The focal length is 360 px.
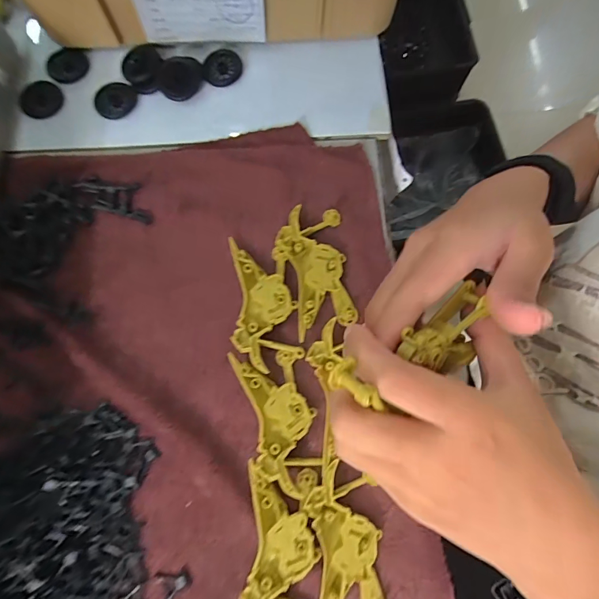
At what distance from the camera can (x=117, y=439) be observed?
26.2cm

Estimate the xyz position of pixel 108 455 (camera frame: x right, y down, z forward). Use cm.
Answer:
(-13.6, 11.1, 25.7)

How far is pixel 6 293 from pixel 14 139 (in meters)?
0.153

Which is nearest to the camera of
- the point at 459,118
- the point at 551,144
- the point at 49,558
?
the point at 49,558

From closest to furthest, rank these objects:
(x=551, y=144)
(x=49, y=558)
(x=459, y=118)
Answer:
(x=49, y=558), (x=551, y=144), (x=459, y=118)

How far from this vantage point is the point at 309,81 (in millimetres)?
354

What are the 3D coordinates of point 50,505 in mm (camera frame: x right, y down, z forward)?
(-165, 137, 240)

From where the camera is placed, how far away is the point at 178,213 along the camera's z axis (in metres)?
0.306

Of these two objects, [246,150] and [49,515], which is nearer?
[49,515]

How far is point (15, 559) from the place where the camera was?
22.7cm

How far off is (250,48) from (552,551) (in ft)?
1.393

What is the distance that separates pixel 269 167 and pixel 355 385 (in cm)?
22.8

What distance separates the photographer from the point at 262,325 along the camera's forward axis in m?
0.283

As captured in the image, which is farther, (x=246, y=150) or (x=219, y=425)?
(x=246, y=150)

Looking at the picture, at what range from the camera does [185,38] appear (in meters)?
0.336

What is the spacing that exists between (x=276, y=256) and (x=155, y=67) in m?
0.218

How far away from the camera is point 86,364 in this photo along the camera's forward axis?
269 mm

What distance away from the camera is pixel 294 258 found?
290mm

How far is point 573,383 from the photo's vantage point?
234 millimetres

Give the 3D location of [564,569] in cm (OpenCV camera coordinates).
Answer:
(10.9, 11.1, 14.9)

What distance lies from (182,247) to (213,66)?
188 millimetres

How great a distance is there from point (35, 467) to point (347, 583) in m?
0.224

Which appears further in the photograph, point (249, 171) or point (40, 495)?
point (249, 171)
